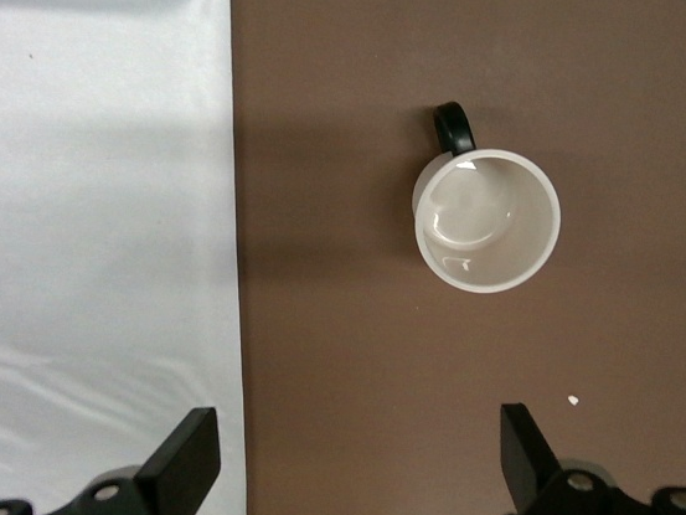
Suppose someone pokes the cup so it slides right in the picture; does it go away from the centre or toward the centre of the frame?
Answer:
away from the centre
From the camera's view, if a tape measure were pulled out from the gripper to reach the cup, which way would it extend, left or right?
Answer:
right
